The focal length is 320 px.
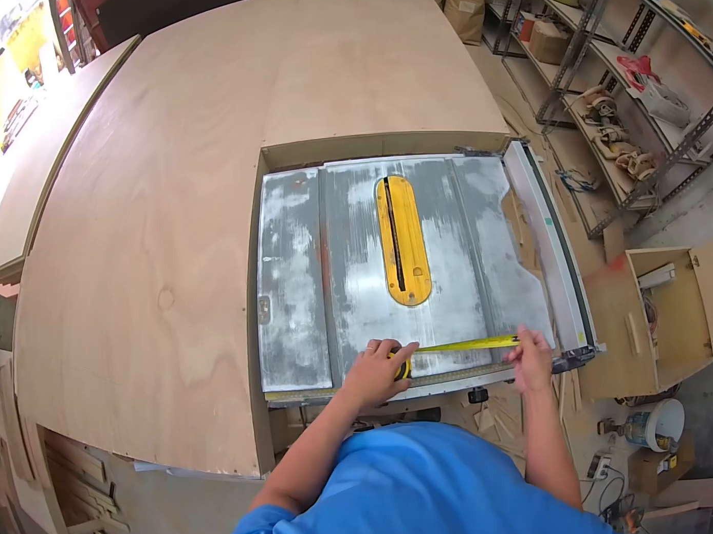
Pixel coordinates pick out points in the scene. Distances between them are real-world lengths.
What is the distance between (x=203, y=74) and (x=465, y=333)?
1.484 metres

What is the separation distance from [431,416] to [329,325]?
3.006ft

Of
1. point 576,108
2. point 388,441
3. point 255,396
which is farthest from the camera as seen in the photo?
point 576,108

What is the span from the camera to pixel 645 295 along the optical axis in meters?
1.287

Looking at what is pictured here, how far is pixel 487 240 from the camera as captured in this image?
0.713 m

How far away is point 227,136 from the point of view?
90.2 cm

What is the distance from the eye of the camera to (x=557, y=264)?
604mm

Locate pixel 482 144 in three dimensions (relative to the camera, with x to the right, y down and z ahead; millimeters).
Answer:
(381, -382, 870)

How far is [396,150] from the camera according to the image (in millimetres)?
914

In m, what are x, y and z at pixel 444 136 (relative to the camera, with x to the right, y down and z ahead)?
(0.257, -0.397, 0.872)

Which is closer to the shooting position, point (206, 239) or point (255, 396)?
point (255, 396)

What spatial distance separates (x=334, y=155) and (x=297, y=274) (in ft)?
1.354

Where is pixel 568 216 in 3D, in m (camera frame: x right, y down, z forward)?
(1.352, -0.335, 1.685)

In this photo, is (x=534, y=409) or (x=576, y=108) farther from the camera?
(x=576, y=108)

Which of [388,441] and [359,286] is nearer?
[388,441]

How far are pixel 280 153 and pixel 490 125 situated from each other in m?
0.647

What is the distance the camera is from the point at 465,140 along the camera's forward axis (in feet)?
2.879

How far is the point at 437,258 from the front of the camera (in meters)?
0.704

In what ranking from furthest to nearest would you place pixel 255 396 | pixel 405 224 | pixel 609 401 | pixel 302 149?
1. pixel 609 401
2. pixel 302 149
3. pixel 405 224
4. pixel 255 396

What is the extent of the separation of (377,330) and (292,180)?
444 mm

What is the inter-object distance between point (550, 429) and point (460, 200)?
575 millimetres

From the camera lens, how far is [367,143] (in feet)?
2.931

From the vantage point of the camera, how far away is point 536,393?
0.439 metres
